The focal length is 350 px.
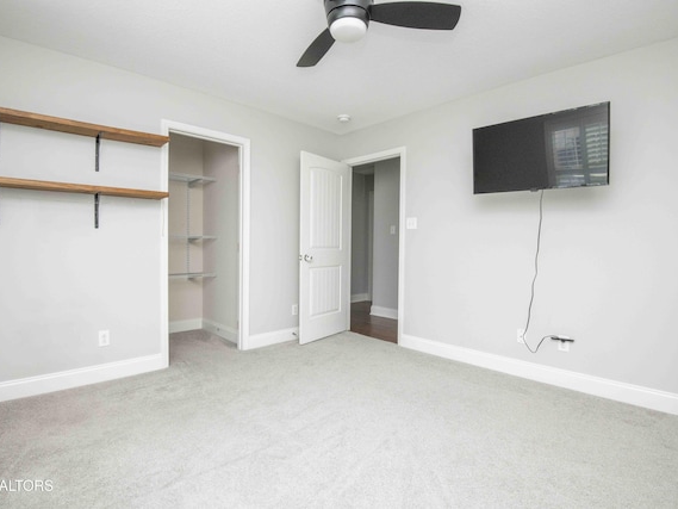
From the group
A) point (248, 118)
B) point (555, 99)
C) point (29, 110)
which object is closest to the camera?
point (29, 110)

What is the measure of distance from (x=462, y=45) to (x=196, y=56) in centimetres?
190

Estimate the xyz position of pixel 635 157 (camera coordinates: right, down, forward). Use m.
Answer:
(2.04, -0.67, 2.46)

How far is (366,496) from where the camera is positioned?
4.89ft

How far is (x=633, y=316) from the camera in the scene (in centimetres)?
248

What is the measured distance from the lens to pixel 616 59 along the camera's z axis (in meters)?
2.52

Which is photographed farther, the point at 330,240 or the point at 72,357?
the point at 330,240

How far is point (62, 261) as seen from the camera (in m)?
2.47

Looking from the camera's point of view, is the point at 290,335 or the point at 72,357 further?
the point at 290,335

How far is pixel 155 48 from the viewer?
2.39 metres

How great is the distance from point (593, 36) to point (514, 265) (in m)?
1.66

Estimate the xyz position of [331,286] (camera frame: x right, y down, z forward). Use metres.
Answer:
(-0.09, 0.38, 4.07)

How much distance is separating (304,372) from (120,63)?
9.39 ft

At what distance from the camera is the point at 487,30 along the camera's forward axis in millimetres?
2207

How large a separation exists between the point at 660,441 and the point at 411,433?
138 centimetres

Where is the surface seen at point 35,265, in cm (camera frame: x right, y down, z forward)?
(-216, 8, 237)

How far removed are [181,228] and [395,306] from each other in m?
3.15

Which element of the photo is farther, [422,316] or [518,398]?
[422,316]

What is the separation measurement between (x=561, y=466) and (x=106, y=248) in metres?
3.26

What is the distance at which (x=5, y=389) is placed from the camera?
2.26 meters

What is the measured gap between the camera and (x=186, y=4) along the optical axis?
1.94 m

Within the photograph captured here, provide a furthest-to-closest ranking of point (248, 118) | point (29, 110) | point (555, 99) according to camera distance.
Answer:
point (248, 118), point (555, 99), point (29, 110)

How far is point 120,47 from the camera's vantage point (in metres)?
2.38
